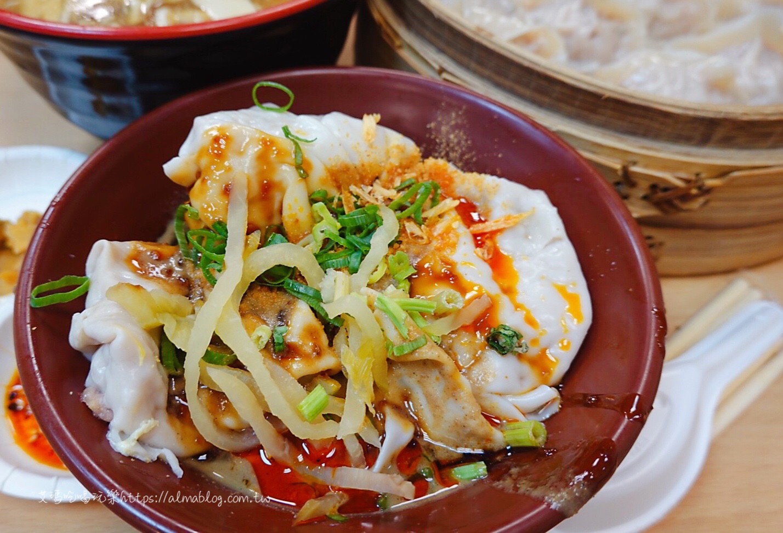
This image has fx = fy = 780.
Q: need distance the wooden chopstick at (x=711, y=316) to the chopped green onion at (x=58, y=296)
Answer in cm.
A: ~17.3 centimetres
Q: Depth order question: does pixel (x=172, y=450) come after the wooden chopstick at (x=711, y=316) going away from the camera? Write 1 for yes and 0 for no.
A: 0
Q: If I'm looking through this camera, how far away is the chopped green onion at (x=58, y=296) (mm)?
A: ~155 millimetres
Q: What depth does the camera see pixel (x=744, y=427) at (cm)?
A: ~20.4 centimetres
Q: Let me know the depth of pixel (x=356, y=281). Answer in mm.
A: ~157 millimetres
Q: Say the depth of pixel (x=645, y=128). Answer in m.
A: ~0.195 metres
